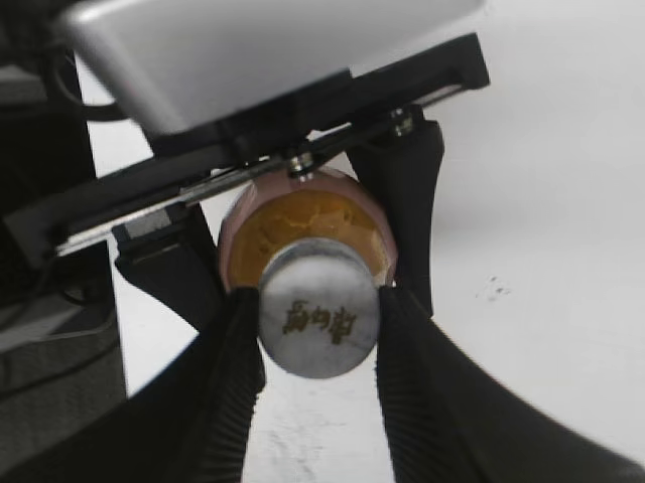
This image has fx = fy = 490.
Say whether the cap at <319, 320> is located less than 6 cm from the camera that shot this. (Y/N)
N
Quick check: how far is the cap at <319, 320> from the spot at <352, 323> in cm?
about 0.7 cm
Which would the camera see as farther away: the spot at <443, 409> or the spot at <303, 204>?
the spot at <303, 204>
Which has the larger distance to the camera, the spot at <72, 210> or the spot at <509, 72>?
the spot at <509, 72>
